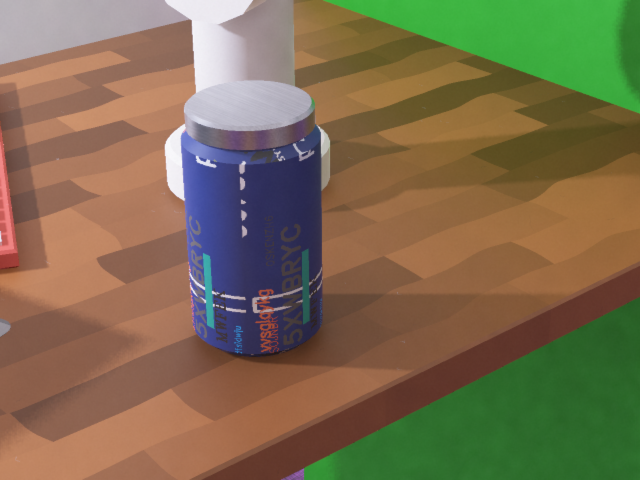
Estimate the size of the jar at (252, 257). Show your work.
Physical size ~ 16.0 cm
Edge pixels: (249, 80), (255, 356)
Size in the image = sqrt((255 - 249)**2 + (356 - 80)**2) = 276 px
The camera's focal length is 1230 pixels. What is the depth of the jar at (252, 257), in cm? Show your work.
Depth = focal length * physical size / size in the image = 1230 * 16.0 / 276 = 71.3 cm
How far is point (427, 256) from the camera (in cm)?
83.2
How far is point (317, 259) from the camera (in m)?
0.72
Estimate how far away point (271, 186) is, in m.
0.67
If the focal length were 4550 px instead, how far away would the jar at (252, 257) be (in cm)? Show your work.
Depth = focal length * physical size / size in the image = 4550 * 16.0 / 276 = 263.8 cm
